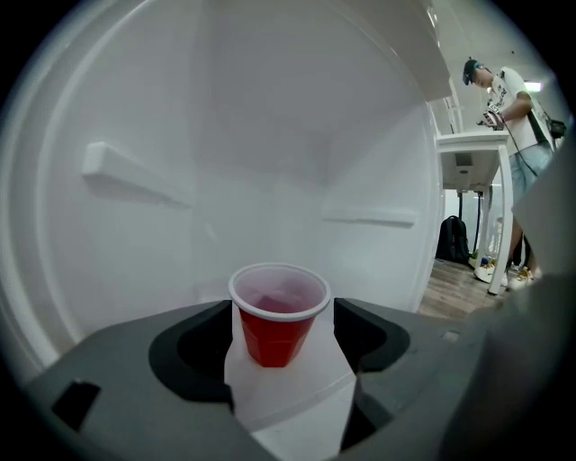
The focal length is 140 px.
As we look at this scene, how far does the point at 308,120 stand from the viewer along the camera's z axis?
16.8 centimetres

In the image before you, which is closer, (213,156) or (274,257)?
(213,156)

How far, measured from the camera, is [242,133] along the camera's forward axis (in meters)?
0.148

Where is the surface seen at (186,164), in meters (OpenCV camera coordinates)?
(-0.118, -0.077, 0.128)

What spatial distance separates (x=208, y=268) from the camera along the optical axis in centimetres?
15.7

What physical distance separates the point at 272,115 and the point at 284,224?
6.12 inches

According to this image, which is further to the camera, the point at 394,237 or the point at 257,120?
the point at 257,120

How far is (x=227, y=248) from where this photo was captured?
165 mm

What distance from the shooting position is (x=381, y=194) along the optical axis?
13.9cm

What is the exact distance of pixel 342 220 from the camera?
0.596ft

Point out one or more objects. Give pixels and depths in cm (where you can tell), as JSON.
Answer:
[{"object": "cup", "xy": [273, 335]}, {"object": "cabinet", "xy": [269, 162], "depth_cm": 16.8}]

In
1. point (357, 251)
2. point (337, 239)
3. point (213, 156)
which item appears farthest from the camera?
point (337, 239)

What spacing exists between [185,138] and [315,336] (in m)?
0.307

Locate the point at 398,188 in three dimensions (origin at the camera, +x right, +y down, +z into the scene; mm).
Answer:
(122, -46, 123)

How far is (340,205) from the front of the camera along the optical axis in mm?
183

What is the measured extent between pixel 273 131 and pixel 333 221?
15.3cm

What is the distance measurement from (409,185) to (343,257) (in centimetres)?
12.0

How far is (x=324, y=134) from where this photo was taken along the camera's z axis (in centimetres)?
18.6
